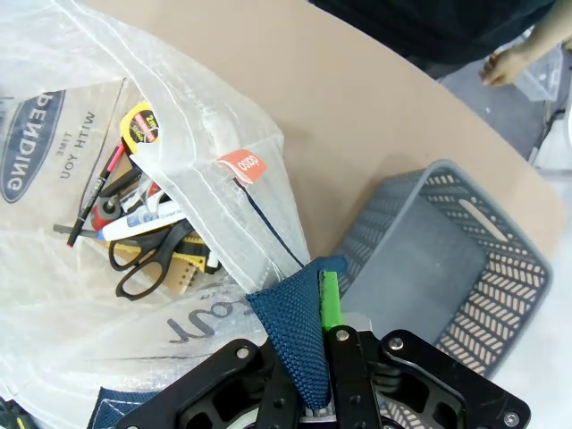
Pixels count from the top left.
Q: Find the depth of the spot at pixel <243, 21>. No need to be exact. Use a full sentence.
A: Seen from the camera, the spot at pixel <243, 21> lies at a depth of 350 mm.
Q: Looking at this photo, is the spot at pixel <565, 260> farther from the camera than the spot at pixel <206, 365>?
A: Yes.
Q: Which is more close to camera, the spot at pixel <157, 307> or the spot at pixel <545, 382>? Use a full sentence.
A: Of the spot at pixel <157, 307> and the spot at pixel <545, 382>, nearest the camera position is the spot at pixel <157, 307>.
